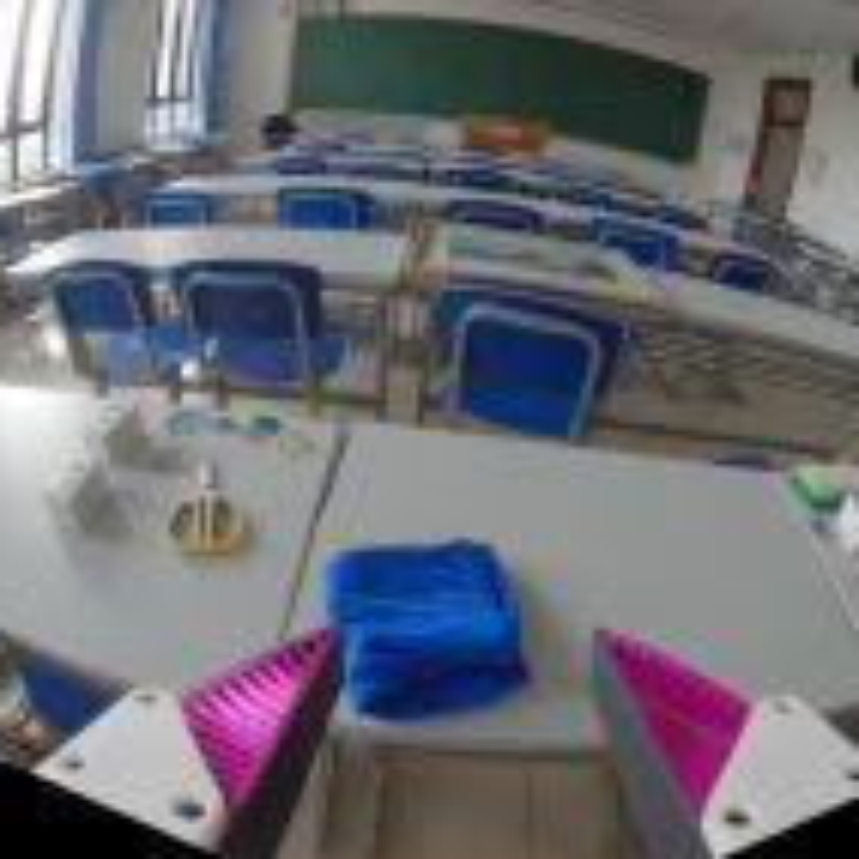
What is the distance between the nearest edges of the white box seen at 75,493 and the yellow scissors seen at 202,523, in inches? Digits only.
3.5
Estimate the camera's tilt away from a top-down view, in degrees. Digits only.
55
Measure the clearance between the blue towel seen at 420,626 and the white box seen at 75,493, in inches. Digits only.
11.0
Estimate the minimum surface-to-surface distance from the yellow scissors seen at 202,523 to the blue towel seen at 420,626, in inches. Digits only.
4.4
